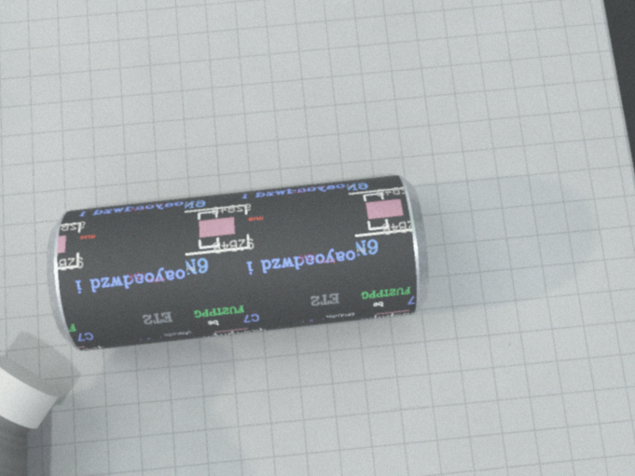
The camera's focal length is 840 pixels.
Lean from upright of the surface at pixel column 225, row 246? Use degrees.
87°

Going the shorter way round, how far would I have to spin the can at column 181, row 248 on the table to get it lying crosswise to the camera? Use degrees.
6°

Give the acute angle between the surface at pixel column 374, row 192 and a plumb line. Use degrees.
51°

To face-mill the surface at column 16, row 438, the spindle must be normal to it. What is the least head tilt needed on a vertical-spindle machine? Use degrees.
71°

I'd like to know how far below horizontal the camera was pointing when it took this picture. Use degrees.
79°

